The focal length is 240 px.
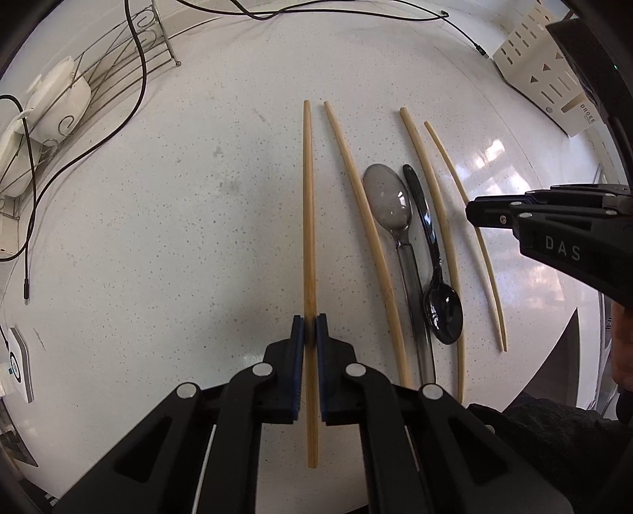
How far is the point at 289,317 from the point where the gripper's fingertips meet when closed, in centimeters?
2.1

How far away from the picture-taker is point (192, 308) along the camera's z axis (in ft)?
0.47

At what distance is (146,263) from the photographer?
0.14 metres

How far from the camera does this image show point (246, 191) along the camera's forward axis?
15.1 centimetres

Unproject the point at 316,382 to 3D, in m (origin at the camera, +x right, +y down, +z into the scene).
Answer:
(0.002, 0.067, 0.129)

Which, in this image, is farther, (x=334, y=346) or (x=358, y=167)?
(x=358, y=167)

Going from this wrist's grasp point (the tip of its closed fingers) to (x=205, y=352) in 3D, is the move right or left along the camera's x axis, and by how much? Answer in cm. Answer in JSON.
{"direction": "left", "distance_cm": 6.9}

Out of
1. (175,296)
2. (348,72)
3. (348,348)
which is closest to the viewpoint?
(348,348)

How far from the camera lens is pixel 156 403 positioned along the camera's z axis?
133mm

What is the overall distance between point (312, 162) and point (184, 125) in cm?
11.3

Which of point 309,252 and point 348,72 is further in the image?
point 348,72

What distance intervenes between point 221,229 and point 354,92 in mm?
155

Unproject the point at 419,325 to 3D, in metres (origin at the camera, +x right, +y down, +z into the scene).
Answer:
(0.071, 0.040, 0.147)

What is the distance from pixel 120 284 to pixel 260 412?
0.496 ft

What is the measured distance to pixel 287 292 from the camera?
0.15 metres

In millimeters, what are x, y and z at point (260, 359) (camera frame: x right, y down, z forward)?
(-32, 59, 142)

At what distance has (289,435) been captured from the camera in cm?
13.8

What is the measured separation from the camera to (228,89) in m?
0.16

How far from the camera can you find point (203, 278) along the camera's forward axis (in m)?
0.14

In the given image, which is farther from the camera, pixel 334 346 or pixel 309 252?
pixel 309 252

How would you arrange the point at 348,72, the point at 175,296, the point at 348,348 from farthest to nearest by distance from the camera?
the point at 348,72
the point at 175,296
the point at 348,348

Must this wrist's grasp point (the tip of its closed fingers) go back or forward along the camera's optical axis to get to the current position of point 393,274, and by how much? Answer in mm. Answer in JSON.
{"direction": "forward", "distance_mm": 21}

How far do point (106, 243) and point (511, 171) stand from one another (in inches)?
14.65

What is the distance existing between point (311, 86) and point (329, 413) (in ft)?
0.71

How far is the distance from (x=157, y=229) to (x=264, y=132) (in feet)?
0.34

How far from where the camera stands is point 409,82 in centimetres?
17.0

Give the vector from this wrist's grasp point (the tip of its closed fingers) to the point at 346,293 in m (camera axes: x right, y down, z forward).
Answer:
(0.021, -0.018, 0.018)
